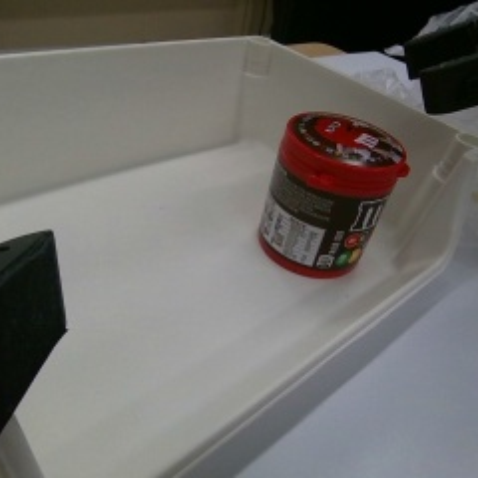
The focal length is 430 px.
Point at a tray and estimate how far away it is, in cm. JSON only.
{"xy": [8, 130], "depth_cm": 24.3}
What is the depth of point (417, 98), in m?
0.32
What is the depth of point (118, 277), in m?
0.23
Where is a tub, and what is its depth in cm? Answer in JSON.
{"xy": [331, 194], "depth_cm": 21.4}
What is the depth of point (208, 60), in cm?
30.9
